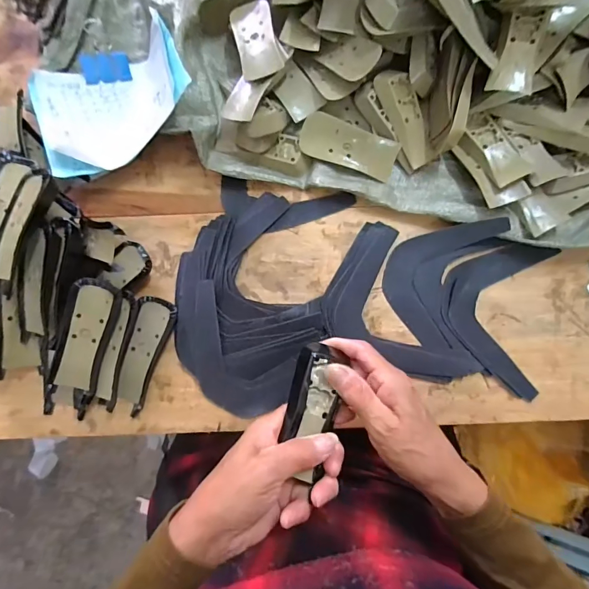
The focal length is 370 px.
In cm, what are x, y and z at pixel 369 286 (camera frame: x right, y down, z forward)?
(8.0, -0.9, 40.0)

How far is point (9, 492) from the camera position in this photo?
105.0 centimetres

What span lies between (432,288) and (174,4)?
0.418 m

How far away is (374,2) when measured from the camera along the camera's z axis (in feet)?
1.231

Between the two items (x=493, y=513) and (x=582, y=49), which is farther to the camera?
(x=582, y=49)

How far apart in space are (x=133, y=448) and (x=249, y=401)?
2.730 feet

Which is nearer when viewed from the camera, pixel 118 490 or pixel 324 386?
pixel 324 386

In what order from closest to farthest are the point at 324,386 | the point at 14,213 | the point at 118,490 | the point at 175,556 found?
the point at 175,556 < the point at 324,386 < the point at 14,213 < the point at 118,490

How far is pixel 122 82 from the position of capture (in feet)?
1.445

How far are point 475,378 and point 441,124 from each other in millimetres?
271

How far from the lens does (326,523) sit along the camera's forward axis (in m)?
0.300

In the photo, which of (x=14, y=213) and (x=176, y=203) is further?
(x=176, y=203)

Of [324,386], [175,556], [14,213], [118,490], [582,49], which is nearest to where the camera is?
[175,556]

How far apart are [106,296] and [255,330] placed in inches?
5.84

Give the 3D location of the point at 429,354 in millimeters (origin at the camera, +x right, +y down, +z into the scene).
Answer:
(141, 62, 389)

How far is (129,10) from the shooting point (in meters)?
0.463

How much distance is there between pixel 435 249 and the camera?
15.92 inches

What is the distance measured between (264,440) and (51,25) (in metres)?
0.516

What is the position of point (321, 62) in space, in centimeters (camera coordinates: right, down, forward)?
(3.1, -25.9, 41.8)

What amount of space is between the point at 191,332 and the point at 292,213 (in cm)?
16.9

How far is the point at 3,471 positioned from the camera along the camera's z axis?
1056mm

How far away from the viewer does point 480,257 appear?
40.6 cm

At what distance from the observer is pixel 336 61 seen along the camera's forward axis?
0.411 metres
